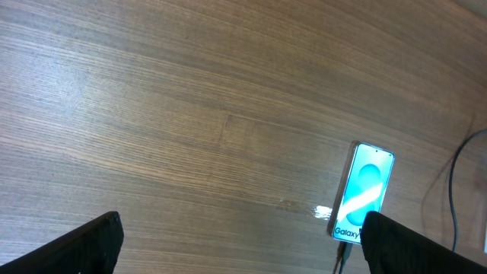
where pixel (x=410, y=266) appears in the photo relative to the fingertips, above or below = below
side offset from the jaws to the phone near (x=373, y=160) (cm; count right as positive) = +19
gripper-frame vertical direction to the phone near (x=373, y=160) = down
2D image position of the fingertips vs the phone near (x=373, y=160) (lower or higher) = lower
